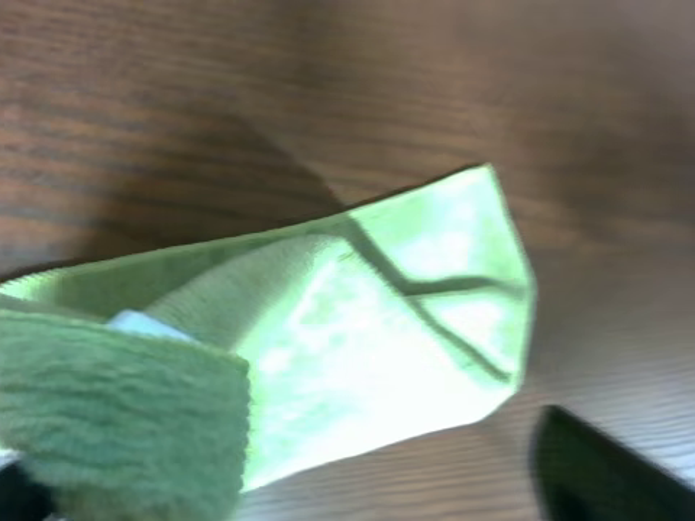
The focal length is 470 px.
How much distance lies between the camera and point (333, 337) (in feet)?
0.751

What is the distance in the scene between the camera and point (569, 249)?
31.0 centimetres

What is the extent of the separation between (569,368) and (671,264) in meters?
0.116

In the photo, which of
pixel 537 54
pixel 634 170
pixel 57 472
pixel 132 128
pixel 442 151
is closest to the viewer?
pixel 57 472

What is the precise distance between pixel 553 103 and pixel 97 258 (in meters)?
0.286

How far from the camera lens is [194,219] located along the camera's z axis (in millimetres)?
230

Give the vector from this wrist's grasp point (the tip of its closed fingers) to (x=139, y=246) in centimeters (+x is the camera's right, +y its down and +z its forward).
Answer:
(-9.5, -4.0, 12.6)

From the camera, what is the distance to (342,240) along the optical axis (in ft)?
0.839

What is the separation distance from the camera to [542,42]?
1.007 ft

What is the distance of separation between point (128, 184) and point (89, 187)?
0.017 meters

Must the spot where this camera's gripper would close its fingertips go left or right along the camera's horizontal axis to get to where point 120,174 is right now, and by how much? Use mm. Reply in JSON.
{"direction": "left", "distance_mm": 104}

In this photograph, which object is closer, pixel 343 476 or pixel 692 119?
pixel 343 476

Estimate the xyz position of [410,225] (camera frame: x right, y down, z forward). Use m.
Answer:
(0.036, -0.020, 0.270)

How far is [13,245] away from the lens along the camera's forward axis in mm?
203

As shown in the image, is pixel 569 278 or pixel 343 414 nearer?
pixel 343 414

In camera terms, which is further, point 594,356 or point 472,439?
point 594,356

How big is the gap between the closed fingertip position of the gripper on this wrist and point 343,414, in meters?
0.150

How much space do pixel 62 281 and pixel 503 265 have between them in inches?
9.42

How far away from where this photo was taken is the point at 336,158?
257 mm

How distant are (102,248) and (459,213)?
0.635 ft

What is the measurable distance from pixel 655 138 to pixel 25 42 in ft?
1.277

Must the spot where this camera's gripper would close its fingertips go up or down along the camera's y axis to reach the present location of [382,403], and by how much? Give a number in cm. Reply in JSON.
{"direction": "down", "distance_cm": 4.1}

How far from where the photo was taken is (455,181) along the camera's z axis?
0.280 metres

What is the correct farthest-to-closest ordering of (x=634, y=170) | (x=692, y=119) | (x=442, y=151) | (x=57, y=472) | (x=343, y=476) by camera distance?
(x=692, y=119) > (x=634, y=170) > (x=442, y=151) > (x=343, y=476) > (x=57, y=472)

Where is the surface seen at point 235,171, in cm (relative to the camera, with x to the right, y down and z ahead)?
(-5.7, -4.5, 23.8)

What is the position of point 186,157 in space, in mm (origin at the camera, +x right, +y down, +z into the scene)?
(-80, -51, 230)

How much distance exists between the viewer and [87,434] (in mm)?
78
